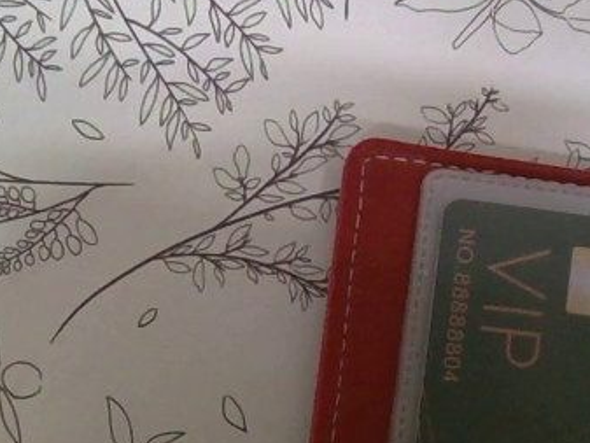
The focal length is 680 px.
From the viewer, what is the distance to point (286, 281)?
118 millimetres

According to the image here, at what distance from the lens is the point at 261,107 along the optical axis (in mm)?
121

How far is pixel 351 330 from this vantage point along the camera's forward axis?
0.11m

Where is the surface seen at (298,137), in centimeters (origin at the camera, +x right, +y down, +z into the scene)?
(0.1, -1.5, 12.0)

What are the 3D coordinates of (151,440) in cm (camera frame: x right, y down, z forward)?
(-2.5, 3.8, 11.7)

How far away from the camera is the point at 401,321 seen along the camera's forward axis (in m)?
0.11

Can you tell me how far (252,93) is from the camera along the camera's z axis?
0.12 meters

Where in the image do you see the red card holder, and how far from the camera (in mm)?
(356, 414), 112 mm

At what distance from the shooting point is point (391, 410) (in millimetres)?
111

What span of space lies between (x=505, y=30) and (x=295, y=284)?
0.06 meters

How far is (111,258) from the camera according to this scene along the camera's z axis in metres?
0.12

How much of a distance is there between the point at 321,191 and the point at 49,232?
0.155 feet

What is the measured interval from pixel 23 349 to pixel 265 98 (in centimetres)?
6.0

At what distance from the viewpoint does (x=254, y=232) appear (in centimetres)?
11.9
